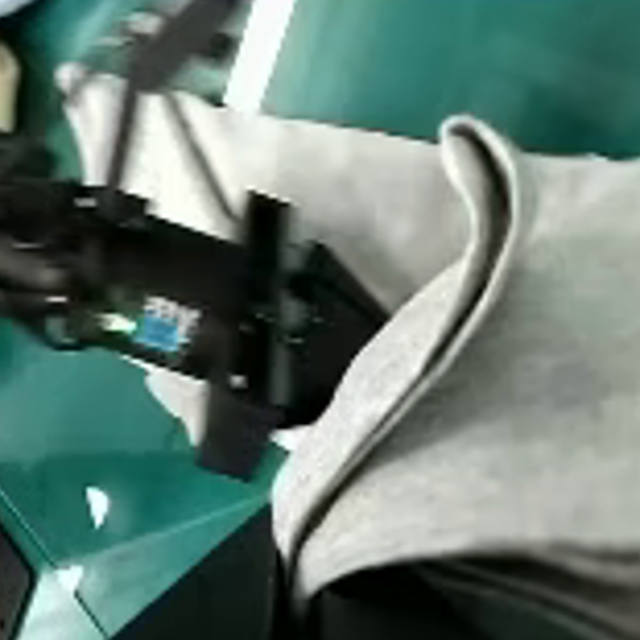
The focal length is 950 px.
camera range to the surface at (253, 171): 48 centimeters
the surface at (10, 386) distance from viewpoint: 68 centimeters
the surface at (14, 439) depth estimate: 68 centimeters
